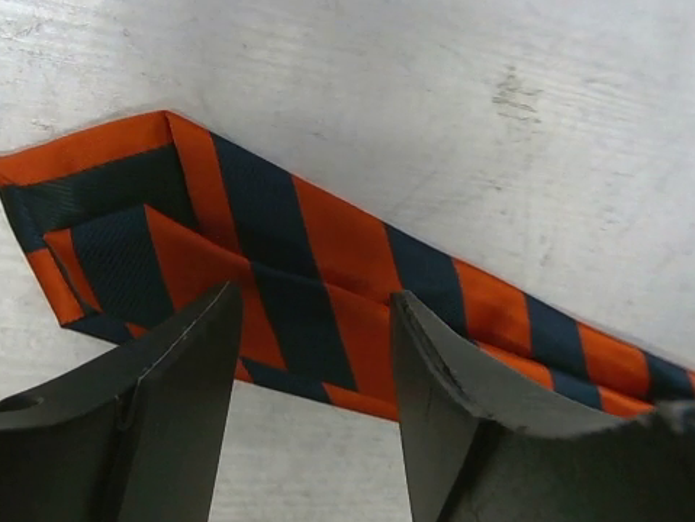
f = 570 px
the spot at pixel x=594, y=338 vs the spot at pixel x=602, y=48, which is further away -> The spot at pixel x=594, y=338.
Am I right that the spot at pixel x=154, y=313 is closer to the camera than the spot at pixel x=656, y=168, or not? (yes/no) -> Yes.
Where along the depth axis is the spot at pixel x=398, y=79, counting from the camera? -> Approximately 6.3 inches.
Camera-to-spot at pixel x=241, y=232 range? -> Approximately 6.4 inches.
If I'm looking through this camera, how far away is the spot at pixel x=299, y=202? -> Approximately 6.4 inches.
what is distance between the spot at pixel x=241, y=232 and the spot at pixel x=602, y=48 -> Approximately 4.8 inches.
How far off is the spot at pixel x=656, y=168 from the spot at pixel x=299, y=202? -> Approximately 4.9 inches.
